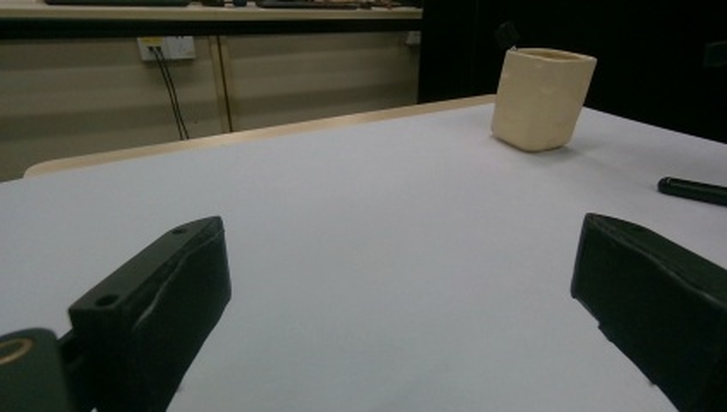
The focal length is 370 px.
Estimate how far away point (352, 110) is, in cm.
176.8
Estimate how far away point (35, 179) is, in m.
0.34
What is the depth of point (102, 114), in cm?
121.6
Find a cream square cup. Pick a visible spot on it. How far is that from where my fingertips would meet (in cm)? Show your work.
Where the fingertips would meet: pixel (395, 231), depth ≈ 11.4 cm
Cream square cup: pixel (542, 98), depth ≈ 41.7 cm
Ahead = object depth − fingertip depth = 41.7 − 11.4 = 30.3 cm
Right of the fingertips ≈ 19.2 cm
Down from the fingertips ≈ -12.9 cm
Total distance = √(ahead² + right² + down²) = √(30.3² + 19.2² + (-12.9)²) = 38.1 cm
